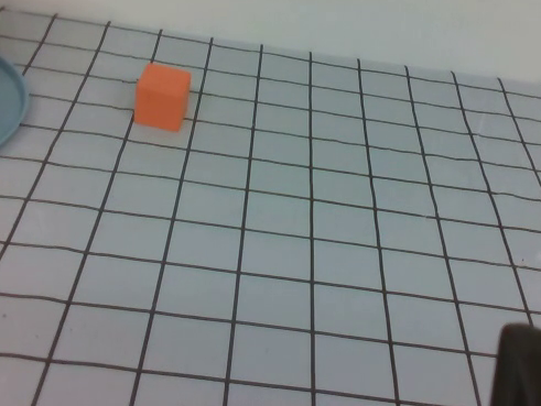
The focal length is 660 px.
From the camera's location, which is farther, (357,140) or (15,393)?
(357,140)

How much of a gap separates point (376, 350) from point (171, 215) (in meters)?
0.158

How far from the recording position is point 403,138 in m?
0.551

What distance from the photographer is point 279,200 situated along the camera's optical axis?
0.470m

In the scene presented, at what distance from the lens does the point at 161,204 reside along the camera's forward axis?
0.448 m

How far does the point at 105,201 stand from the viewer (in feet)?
1.447

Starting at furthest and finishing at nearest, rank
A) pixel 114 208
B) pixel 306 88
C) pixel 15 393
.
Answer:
pixel 306 88, pixel 114 208, pixel 15 393

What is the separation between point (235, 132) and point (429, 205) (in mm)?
158

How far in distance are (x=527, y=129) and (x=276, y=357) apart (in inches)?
13.64

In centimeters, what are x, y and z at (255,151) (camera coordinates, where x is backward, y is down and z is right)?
(-50.6, -4.0, -1.2)

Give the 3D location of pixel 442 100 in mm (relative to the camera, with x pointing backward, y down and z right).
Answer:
(-603, -93, 156)

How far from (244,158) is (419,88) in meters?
0.208

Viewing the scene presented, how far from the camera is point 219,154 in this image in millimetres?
496

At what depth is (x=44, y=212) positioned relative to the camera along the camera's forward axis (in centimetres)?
42.4

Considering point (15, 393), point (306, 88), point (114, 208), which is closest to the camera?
point (15, 393)

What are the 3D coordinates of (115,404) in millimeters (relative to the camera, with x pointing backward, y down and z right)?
(-339, 101, -78)

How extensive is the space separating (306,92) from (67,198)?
236mm

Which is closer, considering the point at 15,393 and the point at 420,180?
the point at 15,393

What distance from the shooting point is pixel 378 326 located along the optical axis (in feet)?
1.323

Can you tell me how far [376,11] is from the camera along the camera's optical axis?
60.0 centimetres

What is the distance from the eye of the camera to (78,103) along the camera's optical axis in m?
0.513

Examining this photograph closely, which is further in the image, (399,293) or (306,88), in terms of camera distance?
(306,88)

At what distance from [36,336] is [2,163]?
14.6cm
